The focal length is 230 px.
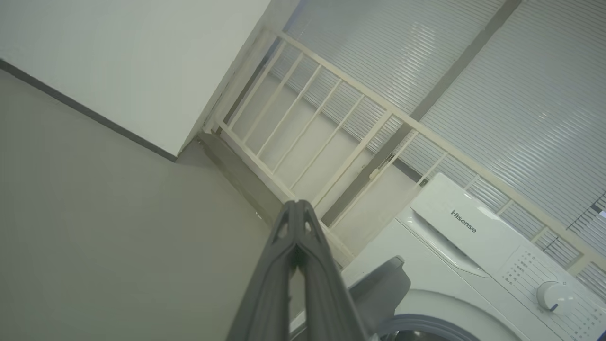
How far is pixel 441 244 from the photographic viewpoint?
0.443 meters

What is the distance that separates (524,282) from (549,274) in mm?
43

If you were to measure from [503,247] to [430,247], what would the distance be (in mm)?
122

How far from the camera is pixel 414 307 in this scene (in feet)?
1.582

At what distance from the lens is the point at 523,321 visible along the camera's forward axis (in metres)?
0.386

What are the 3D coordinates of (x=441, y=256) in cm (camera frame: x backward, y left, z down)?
(-44.2, -26.5, 14.1)

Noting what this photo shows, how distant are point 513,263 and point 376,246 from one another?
0.237 m

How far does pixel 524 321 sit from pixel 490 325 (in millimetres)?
60

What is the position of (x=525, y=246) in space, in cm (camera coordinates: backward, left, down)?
(-39.6, -39.3, 11.1)

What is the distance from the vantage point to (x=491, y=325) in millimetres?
425

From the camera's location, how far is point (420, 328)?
1.566ft

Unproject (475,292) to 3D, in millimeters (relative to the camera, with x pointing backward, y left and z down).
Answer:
(-419, -318, 202)

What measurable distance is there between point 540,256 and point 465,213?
13.8 cm

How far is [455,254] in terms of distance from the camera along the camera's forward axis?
436 mm

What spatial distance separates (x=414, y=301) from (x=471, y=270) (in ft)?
0.432

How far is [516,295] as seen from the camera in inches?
15.45

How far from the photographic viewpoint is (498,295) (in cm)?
40.2

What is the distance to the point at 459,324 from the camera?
1.494 ft
